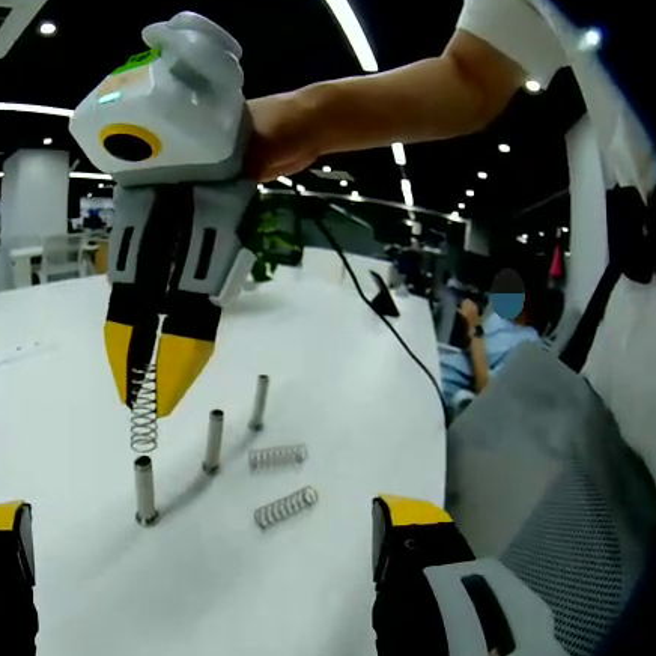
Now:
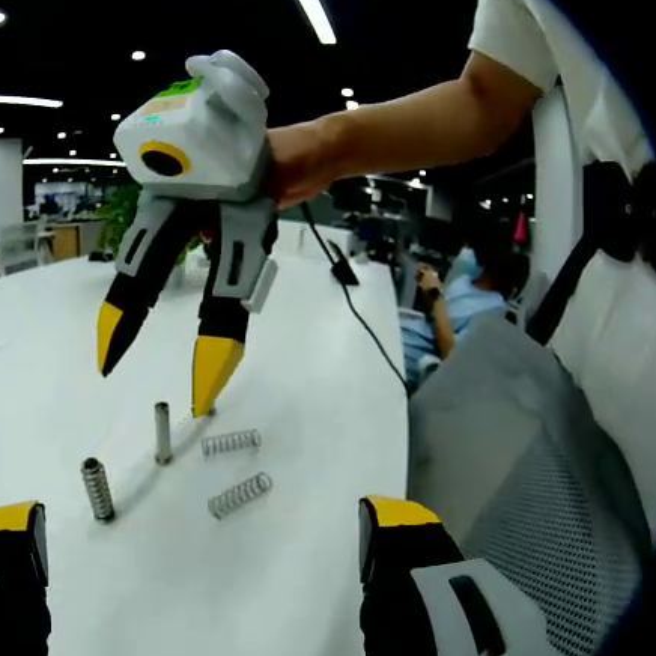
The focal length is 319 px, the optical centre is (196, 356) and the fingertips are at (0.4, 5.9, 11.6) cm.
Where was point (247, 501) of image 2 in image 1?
[293, 514]
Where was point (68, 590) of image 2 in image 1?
[99, 590]
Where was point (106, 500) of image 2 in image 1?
[151, 502]
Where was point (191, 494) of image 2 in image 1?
[235, 503]
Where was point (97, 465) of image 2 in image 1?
[148, 464]
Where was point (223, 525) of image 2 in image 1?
[265, 536]
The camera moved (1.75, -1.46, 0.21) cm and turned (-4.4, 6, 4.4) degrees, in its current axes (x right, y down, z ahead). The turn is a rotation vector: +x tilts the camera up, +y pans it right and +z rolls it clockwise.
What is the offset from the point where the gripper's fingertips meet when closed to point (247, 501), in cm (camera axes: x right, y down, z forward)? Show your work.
In image 1: (293, 514)
Lens distortion: too large to triangulate
Estimated depth ≈ 22.9 cm
Right of the camera ≈ 4.0 cm
Down from the camera ≈ 11.3 cm
From the fingertips = (right, down, depth) - fingertips = (4.0, 11.3, 22.9) - (0.4, 5.9, 11.6) = (3.6, 5.4, 11.3) cm
Between the fingers? no
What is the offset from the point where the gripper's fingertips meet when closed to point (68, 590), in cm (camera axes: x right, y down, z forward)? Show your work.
In image 1: (99, 590)
Lens distortion: too large to triangulate
Estimated depth ≈ 15.2 cm
Right of the camera ≈ -8.2 cm
Down from the camera ≈ 15.1 cm
From the fingertips = (right, down, depth) - fingertips = (-8.2, 15.1, 15.2) - (0.4, 5.9, 11.6) = (-8.6, 9.2, 3.6) cm
Between the fingers? no
